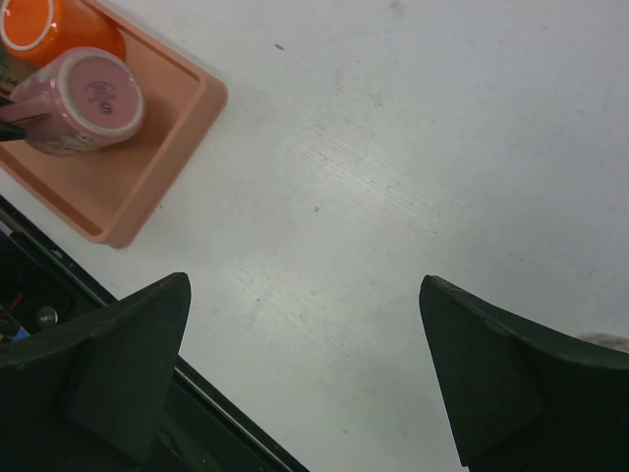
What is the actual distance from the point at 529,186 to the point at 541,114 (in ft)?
0.220

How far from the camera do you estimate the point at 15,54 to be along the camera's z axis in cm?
38.8

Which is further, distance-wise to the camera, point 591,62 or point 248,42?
point 248,42

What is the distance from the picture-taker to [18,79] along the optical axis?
1.474ft

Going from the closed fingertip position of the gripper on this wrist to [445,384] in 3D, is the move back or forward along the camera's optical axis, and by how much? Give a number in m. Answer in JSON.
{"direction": "back", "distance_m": 0.028}

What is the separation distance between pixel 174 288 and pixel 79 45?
1.292ft

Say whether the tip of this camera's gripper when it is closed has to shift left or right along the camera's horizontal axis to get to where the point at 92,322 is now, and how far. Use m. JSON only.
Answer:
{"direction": "left", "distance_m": 0.050}

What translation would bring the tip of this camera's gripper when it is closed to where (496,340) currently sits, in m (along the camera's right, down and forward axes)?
(0.045, 0.006, -0.061)

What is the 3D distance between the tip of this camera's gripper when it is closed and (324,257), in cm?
24.5

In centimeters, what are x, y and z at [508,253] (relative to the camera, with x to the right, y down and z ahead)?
(17.9, 1.7, 35.1)

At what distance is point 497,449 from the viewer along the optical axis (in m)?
0.088

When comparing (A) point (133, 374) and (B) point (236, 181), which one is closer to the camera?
(A) point (133, 374)

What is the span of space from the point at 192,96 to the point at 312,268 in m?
0.236

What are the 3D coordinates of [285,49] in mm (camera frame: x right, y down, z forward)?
(-29, -201, 419)

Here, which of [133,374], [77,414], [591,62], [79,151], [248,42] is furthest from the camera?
[248,42]

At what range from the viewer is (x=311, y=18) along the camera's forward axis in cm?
41.4

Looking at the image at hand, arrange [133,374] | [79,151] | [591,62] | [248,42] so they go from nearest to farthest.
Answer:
[133,374] < [591,62] < [79,151] < [248,42]

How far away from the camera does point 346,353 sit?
38.2 cm

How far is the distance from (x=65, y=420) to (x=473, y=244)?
348 millimetres

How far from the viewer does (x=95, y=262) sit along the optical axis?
46.4 cm

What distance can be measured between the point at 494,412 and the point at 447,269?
287mm

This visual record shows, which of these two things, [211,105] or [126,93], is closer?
[126,93]

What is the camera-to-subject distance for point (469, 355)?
0.340 ft

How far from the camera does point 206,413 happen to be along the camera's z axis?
41.6cm

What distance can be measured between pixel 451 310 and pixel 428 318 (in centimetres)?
2.3

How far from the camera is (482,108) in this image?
0.364 meters

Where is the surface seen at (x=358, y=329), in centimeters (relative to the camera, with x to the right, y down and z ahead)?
(4.5, 9.4, 38.1)
